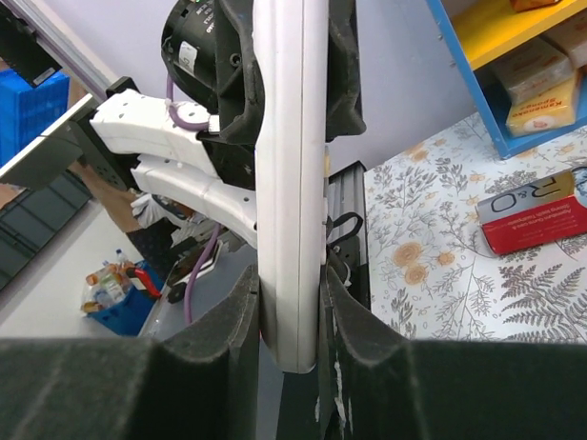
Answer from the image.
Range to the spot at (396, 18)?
56.6 centimeters

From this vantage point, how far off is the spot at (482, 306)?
35.9 centimeters

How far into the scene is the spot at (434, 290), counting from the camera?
40.9 centimeters

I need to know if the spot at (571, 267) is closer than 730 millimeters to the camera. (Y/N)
Y

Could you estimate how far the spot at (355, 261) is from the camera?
53.1 centimeters

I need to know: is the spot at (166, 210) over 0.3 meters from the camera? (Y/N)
Y

